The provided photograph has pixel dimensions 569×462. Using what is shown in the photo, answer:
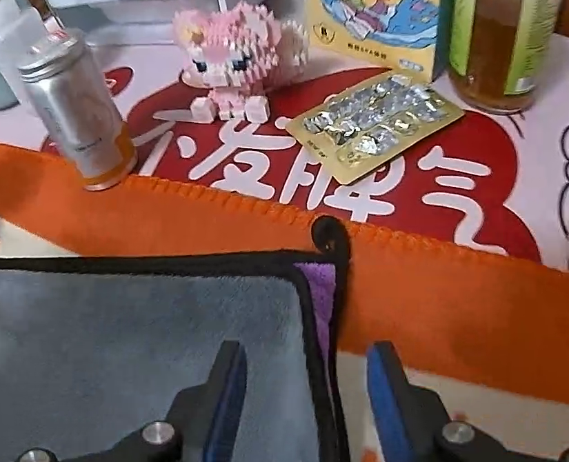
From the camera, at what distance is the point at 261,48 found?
0.905 feet

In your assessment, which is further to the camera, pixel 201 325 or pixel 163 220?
pixel 163 220

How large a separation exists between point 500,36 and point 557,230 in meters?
0.132

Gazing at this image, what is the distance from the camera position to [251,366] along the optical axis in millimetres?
194

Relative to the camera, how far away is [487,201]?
24.6cm

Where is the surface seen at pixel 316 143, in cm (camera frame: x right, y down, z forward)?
(2.1, -5.9, 28.3)

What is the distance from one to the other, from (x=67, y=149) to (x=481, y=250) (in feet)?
0.912

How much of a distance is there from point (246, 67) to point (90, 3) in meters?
0.220

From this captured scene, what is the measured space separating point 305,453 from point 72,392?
133 millimetres

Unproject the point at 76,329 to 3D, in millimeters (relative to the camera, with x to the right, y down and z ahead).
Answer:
(-124, 58, 224)

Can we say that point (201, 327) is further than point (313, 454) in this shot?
Yes

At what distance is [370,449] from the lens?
0.584 feet

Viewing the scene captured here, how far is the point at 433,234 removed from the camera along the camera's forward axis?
23.9cm

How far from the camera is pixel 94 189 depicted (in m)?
0.295

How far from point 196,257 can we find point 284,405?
10.0cm

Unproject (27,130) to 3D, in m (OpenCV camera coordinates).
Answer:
(-0.268, -0.105, 0.371)

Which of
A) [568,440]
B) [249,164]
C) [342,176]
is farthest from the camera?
[249,164]

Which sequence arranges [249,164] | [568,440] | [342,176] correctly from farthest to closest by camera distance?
[249,164], [342,176], [568,440]

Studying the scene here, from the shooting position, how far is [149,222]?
273mm

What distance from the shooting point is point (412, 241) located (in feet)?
0.774

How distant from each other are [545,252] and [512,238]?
0.023 meters

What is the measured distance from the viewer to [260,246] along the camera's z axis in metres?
0.249

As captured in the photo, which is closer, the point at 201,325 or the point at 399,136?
the point at 201,325
